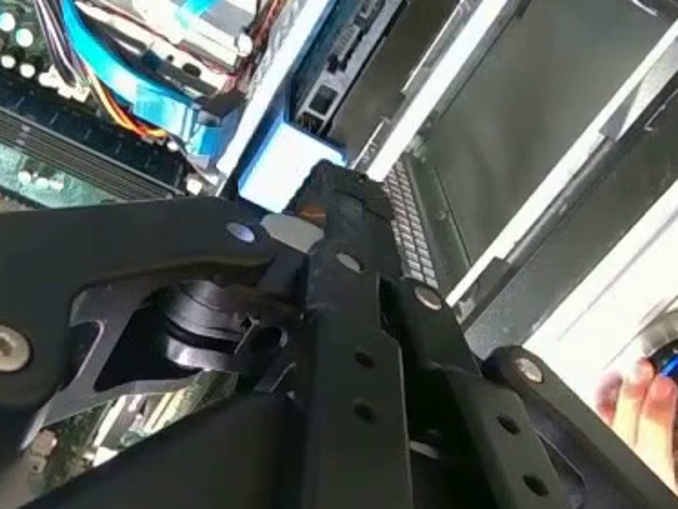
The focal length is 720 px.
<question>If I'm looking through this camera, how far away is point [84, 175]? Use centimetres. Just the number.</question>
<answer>34.9</answer>
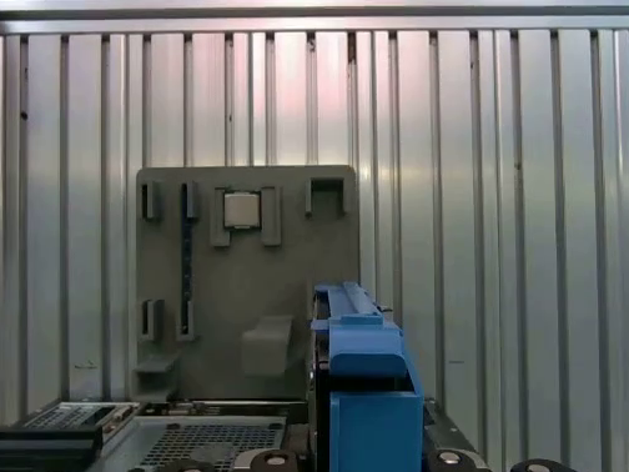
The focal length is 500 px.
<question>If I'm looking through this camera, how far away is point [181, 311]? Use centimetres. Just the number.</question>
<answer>44.2</answer>
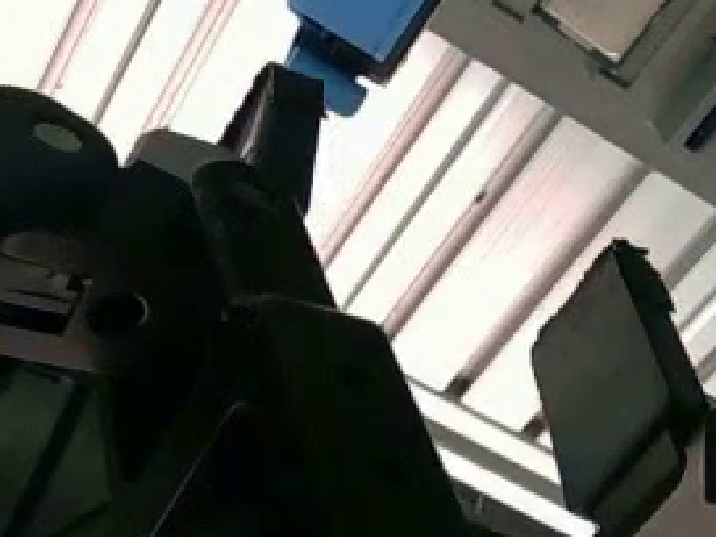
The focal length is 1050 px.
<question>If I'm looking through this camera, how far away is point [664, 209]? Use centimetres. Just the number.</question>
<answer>39.3</answer>
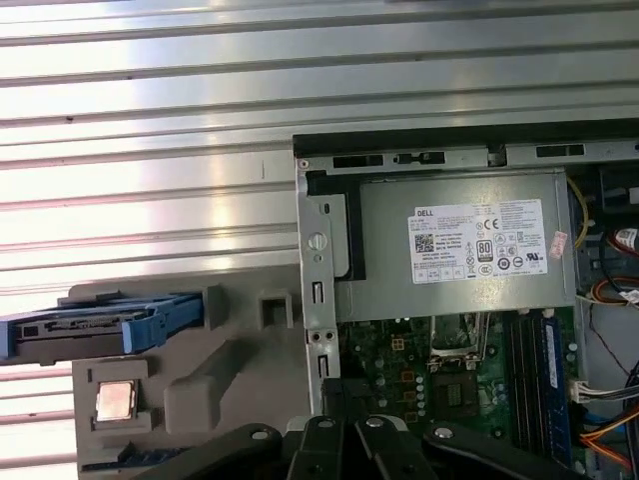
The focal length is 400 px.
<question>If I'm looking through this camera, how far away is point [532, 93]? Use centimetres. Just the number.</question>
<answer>39.4</answer>
